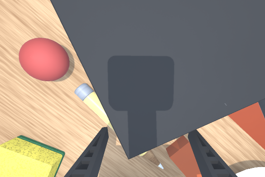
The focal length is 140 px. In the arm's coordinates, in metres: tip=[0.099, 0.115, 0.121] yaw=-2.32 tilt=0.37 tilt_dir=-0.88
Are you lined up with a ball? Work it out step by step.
Ball: at (44, 59)
Going straight down, the gripper lands at: (144, 113)
Error right in the picture ~ -0.094 m
Error up in the picture ~ 0.061 m
Picture right, in the arm's axes = (cos(yaw), sin(yaw)) = (cos(-2.32), sin(-2.32)) = (-0.681, -0.732)
Picture up, in the arm's axes = (-sin(yaw), cos(yaw)) = (0.732, -0.681)
Move = error right * picture right + error up * picture up = -0.094 * (-0.681, -0.732) + 0.061 * (0.732, -0.681) = (0.109, 0.027) m
New position = tip + move = (0.099, 0.115) + (0.109, 0.027) = (0.208, 0.142) m
Distance to move = sqrt(0.109**2 + 0.027**2) = 0.112 m
Lined up (within 0.02 m)? 0.112 >= 0.02, so no
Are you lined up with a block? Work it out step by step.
Block: at (184, 159)
Going straight down, the gripper lands at: (144, 113)
Error right in the picture ~ 0.048 m
Error up in the picture ~ -0.051 m
Picture right, in the arm's axes = (cos(yaw), sin(yaw)) = (cos(-2.32), sin(-2.32)) = (-0.681, -0.732)
Picture up, in the arm's axes = (-sin(yaw), cos(yaw)) = (0.732, -0.681)
Move = error right * picture right + error up * picture up = 0.048 * (-0.681, -0.732) + (-0.051) * (0.732, -0.681) = (-0.070, 0.000) m
New position = tip + move = (0.099, 0.115) + (-0.070, 0.000) = (0.029, 0.115) m
Distance to move = sqrt((-0.070)**2 + 0.000**2) = 0.070 m
Lined up (within 0.02 m)? 0.070 >= 0.02, so no
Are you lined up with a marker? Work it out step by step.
Marker: at (99, 109)
Going straight down, the gripper lands at: (144, 113)
Error right in the picture ~ -0.053 m
Error up in the picture ~ 0.008 m
Picture right, in the arm's axes = (cos(yaw), sin(yaw)) = (cos(-2.32), sin(-2.32)) = (-0.681, -0.732)
Picture up, in the arm's axes = (-sin(yaw), cos(yaw)) = (0.732, -0.681)
Move = error right * picture right + error up * picture up = -0.053 * (-0.681, -0.732) + 0.008 * (0.732, -0.681) = (0.042, 0.033) m
New position = tip + move = (0.099, 0.115) + (0.042, 0.033) = (0.141, 0.148) m
Distance to move = sqrt(0.042**2 + 0.033**2) = 0.053 m
Lined up (within 0.02 m)? 0.053 >= 0.02, so no
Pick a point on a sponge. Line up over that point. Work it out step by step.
Sponge: at (27, 172)
Going straight down, the gripper lands at: (144, 113)
Error right in the picture ~ -0.127 m
Error up in the picture ~ -0.055 m
Picture right, in the arm's axes = (cos(yaw), sin(yaw)) = (cos(-2.32), sin(-2.32)) = (-0.681, -0.732)
Picture up, in the arm's axes = (-sin(yaw), cos(yaw)) = (0.732, -0.681)
Move = error right * picture right + error up * picture up = -0.127 * (-0.681, -0.732) + (-0.055) * (0.732, -0.681) = (0.046, 0.130) m
New position = tip + move = (0.099, 0.115) + (0.046, 0.130) = (0.145, 0.245) m
Distance to move = sqrt(0.046**2 + 0.130**2) = 0.138 m
Lined up before the move (within 0.02 m)? 0.138 >= 0.02, so no
